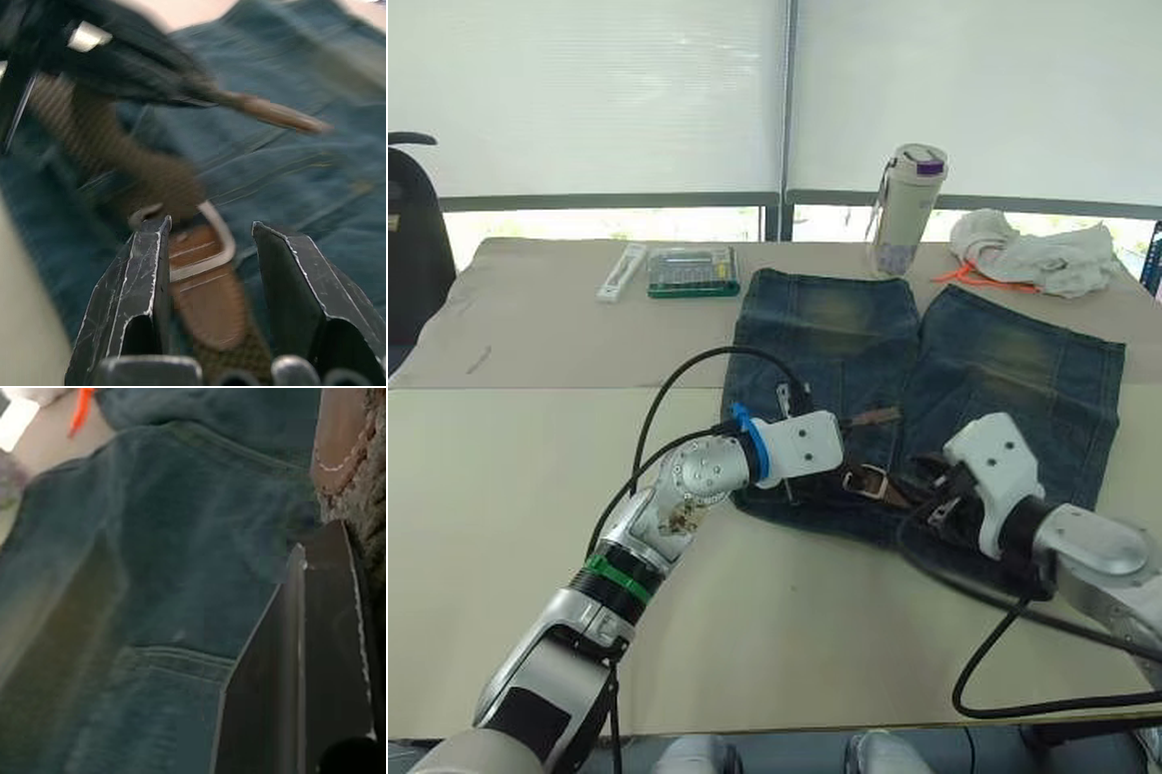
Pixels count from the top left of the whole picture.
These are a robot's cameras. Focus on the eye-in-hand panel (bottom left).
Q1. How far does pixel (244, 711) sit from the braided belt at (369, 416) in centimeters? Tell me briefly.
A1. About 4.3 centimeters.

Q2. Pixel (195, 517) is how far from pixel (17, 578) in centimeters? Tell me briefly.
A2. About 16.5 centimeters apart.

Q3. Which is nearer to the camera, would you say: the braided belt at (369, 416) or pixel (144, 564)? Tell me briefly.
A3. the braided belt at (369, 416)

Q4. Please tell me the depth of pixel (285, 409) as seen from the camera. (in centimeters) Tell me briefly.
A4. Approximately 28.4 centimeters.

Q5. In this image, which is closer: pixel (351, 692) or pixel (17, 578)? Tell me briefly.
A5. It looks like pixel (351, 692) is nearer.

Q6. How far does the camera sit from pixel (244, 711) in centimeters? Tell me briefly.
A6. The depth is 6.5 centimeters.

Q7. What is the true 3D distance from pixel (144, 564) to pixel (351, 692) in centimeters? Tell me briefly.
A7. ~25.3 centimeters

